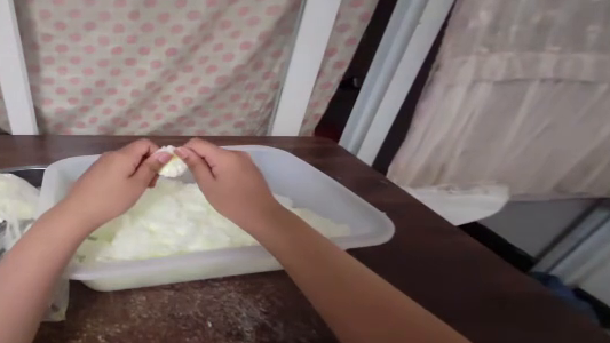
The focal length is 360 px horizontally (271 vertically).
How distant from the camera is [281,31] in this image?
777 millimetres

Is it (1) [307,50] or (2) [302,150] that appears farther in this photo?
(2) [302,150]

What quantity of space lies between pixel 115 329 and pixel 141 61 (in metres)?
0.664

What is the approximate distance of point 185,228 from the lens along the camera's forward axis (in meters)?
0.344

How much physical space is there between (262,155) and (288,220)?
25.7 cm

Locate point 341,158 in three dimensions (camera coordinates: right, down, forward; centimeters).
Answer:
(6.7, -3.5, 83.6)

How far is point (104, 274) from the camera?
0.929ft

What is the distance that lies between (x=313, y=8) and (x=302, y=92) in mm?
220

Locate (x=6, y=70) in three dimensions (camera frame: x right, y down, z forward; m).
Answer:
(-0.545, -0.266, 0.533)

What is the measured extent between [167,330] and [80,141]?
0.704 metres

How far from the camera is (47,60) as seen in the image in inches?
24.43

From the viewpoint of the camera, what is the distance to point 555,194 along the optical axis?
128.4 cm

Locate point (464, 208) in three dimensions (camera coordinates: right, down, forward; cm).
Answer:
(26.1, 8.5, 85.2)

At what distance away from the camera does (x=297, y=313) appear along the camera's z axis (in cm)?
39.0

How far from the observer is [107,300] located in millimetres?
325

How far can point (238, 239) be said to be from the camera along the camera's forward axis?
1.212 ft

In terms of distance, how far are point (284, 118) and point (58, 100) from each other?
0.527 meters

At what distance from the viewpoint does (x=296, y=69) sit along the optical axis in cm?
81.2

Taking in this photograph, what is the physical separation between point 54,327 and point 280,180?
371 mm
